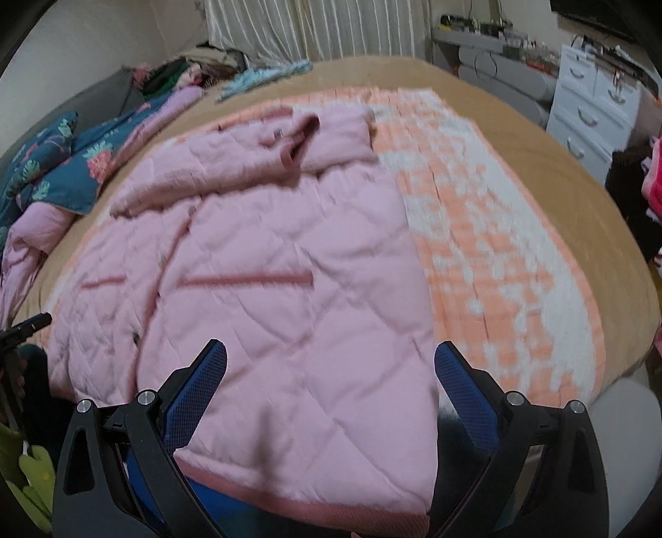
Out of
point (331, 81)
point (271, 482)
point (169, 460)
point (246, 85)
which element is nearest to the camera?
point (169, 460)

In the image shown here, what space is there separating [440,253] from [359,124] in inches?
9.34

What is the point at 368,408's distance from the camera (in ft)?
0.396

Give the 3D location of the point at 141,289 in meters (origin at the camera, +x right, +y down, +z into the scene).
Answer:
(-0.211, 0.023, 0.231)

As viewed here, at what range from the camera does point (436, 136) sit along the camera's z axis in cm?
38.9

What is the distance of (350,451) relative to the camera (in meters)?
0.106

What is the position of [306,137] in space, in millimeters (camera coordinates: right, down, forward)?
(-35, -188, 336)

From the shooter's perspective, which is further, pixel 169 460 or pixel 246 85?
pixel 246 85

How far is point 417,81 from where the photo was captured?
0.673 meters

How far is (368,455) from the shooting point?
0.101 metres

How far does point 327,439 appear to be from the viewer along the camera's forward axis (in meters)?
0.117

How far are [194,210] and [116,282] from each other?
0.486 feet

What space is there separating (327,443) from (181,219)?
1.068ft

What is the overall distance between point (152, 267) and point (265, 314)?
0.574 feet

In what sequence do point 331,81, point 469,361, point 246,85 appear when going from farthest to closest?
point 246,85 → point 331,81 → point 469,361

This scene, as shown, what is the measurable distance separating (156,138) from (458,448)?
1301 mm

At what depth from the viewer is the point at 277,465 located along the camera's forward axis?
0.395 ft

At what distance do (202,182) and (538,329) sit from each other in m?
0.434

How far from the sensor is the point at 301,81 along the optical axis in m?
0.851

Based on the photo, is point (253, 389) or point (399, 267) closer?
point (253, 389)

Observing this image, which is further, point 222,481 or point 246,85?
point 246,85

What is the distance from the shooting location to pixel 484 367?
0.165m

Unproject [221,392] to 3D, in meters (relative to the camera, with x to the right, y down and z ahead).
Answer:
(-0.079, 0.089, 0.160)
